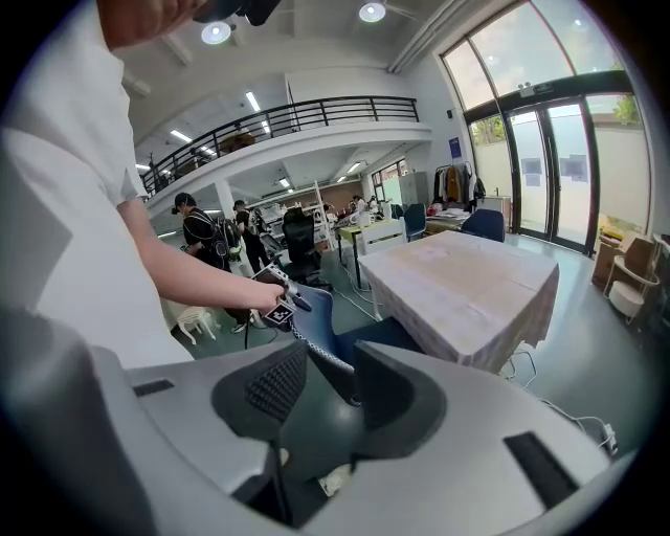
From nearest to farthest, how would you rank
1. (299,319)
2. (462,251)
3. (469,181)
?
(299,319) → (462,251) → (469,181)

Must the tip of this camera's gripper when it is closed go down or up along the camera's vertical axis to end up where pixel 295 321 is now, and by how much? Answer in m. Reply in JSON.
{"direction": "down", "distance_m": 0.102}

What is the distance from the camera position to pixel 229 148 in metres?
3.141

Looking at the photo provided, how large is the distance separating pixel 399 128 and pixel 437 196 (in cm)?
193.5

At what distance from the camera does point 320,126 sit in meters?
3.076

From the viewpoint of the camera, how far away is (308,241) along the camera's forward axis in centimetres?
205.4

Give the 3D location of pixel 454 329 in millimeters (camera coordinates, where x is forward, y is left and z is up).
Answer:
(299, -279, -147)

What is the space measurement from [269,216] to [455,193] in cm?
425.5

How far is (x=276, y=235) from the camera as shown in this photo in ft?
11.983

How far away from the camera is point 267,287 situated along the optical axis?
36.1 cm

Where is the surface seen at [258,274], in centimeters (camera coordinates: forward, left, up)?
(39.1, 19.7, -2.5)

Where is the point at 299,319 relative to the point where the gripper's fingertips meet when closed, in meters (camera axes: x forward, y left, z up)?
(0.324, 0.088, -0.101)

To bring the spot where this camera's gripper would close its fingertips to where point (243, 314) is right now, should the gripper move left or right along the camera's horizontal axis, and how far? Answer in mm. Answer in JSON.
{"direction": "left", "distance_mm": 1096}

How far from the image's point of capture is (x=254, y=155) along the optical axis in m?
2.815

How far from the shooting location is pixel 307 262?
2051 mm

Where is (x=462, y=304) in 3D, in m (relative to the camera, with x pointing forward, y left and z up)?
(0.358, -0.350, -0.106)

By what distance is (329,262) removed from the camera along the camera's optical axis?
3.236 metres

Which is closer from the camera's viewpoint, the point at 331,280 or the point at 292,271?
the point at 292,271

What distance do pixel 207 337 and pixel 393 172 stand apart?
6.760 m

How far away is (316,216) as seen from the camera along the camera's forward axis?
3681mm

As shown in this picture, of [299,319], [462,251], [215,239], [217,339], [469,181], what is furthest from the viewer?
[469,181]

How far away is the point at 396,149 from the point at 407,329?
6.086 metres

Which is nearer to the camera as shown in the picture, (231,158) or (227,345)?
(227,345)

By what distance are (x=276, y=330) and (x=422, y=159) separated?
544.8 cm

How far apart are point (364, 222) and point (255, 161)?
289.6cm

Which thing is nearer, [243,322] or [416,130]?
[243,322]

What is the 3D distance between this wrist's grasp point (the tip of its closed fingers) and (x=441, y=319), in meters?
0.369
